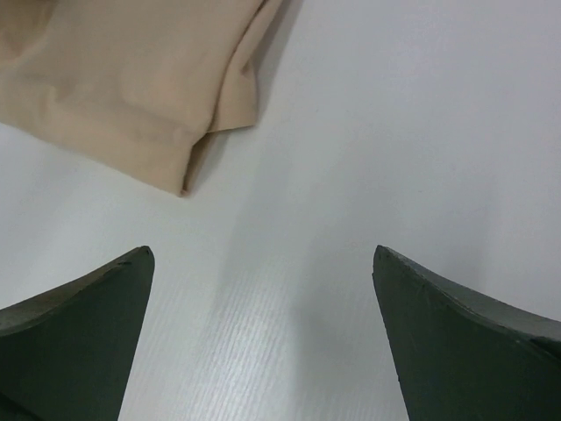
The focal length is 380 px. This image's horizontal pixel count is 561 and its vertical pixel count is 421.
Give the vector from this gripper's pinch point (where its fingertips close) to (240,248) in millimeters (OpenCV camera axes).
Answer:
(-19, 7, 98)

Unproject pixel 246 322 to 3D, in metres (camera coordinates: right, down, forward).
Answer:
(-0.021, 0.068, 0.230)

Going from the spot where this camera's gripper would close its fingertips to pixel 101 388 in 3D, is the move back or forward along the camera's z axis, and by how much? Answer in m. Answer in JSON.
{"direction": "back", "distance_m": 0.048}

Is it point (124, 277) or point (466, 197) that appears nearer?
point (124, 277)

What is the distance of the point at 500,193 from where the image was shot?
0.216 meters

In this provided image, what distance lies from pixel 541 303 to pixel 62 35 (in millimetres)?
415

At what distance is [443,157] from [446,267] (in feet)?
0.220

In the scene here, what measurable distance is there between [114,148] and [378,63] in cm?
20.2

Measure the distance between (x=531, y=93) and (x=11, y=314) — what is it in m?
0.274

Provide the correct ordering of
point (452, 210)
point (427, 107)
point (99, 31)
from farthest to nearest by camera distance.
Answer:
point (99, 31) → point (427, 107) → point (452, 210)

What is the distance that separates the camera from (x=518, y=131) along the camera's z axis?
0.225 meters

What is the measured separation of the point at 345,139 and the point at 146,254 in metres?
0.161

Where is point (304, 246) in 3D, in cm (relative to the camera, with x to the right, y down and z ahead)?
(1.5, 2.2, 23.6)

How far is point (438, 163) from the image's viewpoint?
0.231m

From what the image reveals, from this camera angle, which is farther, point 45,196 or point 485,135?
point 45,196

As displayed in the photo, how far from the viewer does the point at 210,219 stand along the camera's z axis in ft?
0.857

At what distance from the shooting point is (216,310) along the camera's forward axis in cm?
23.8

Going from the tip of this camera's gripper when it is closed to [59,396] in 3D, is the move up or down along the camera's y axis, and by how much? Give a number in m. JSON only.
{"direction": "down", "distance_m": 0.023}

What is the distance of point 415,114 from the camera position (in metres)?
0.247

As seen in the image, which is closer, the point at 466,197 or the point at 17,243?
the point at 466,197

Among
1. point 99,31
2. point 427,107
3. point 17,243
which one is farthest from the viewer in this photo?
point 99,31

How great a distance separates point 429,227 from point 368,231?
3.4 centimetres

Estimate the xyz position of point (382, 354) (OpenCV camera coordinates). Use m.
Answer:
(0.054, 0.077, 0.204)

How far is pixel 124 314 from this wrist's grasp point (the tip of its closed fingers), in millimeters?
55

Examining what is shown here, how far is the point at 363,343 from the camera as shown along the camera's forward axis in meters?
0.208

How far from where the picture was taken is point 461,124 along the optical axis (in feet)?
0.774

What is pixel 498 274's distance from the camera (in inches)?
7.97
